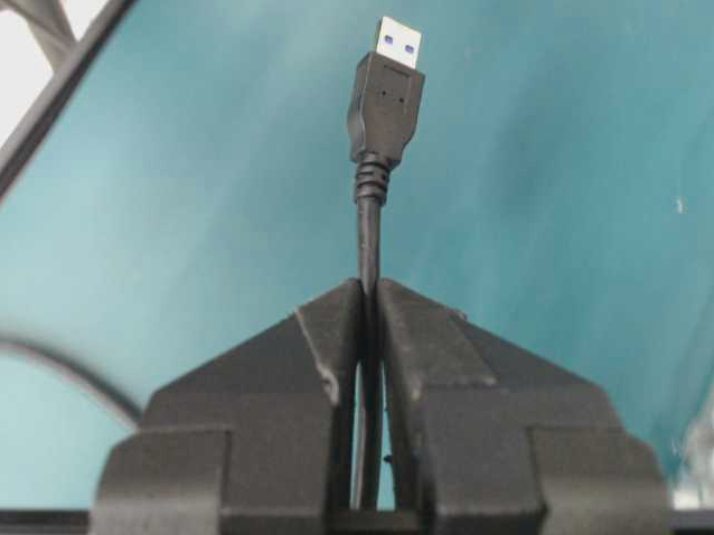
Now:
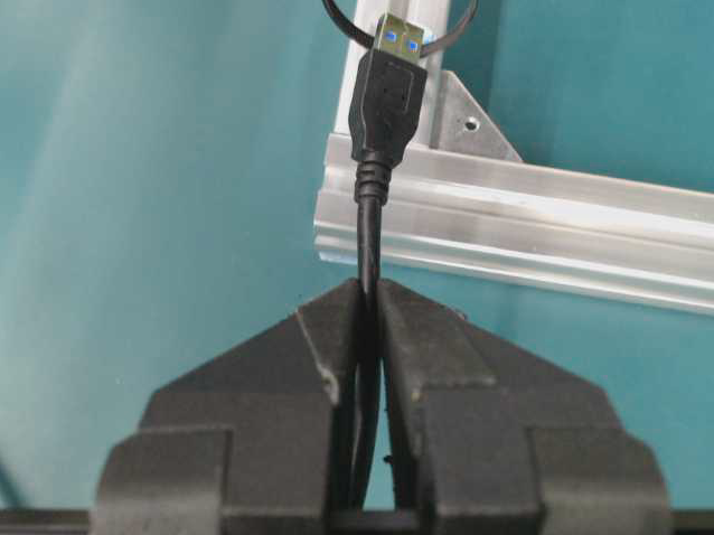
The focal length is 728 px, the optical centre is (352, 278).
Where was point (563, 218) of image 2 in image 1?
out of view
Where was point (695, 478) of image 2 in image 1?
out of view
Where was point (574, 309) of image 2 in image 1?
out of view
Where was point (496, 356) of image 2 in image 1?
on the gripper
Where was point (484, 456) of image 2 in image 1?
on the gripper
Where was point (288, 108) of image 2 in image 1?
[664, 344]
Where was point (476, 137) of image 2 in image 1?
out of view
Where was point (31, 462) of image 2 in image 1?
out of view
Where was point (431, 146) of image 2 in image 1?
out of view
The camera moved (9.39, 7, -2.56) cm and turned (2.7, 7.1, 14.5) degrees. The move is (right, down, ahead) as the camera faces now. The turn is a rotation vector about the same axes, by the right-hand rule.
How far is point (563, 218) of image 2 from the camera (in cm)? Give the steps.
Same point in image 1: out of view, so can't triangulate
Estimated depth ≈ 21.9 cm
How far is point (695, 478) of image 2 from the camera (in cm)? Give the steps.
Same point in image 1: out of view, so can't triangulate
Estimated depth ≈ 22.4 cm
